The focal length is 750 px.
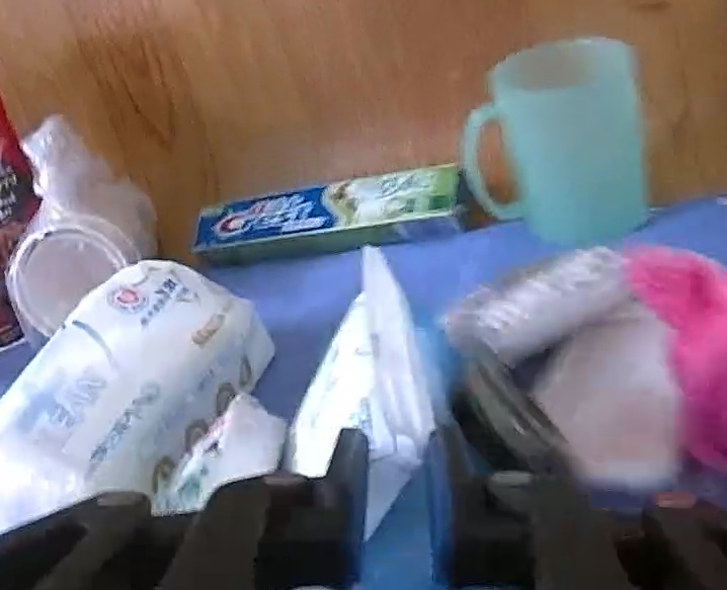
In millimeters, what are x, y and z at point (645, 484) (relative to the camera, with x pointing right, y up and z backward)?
(88, -60, -220)

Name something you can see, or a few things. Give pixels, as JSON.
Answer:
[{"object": "tissue pack", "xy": [369, 367]}]

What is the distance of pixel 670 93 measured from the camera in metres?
0.45

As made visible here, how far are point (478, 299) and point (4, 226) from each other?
377mm

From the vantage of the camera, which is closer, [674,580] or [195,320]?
[674,580]

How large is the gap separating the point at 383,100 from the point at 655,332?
1.019 ft

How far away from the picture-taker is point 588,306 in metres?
0.28

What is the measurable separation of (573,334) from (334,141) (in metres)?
0.32

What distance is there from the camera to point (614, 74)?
0.37 metres

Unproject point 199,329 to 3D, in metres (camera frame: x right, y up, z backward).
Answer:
(-0.074, -0.016, -0.339)

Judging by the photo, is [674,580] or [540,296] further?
[540,296]

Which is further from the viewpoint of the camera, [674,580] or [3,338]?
[3,338]

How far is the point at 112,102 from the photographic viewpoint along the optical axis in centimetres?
59.0

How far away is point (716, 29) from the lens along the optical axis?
414 mm

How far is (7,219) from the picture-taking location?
0.52 meters

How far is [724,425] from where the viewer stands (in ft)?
0.68

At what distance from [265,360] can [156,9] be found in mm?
317

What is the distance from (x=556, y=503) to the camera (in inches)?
3.48
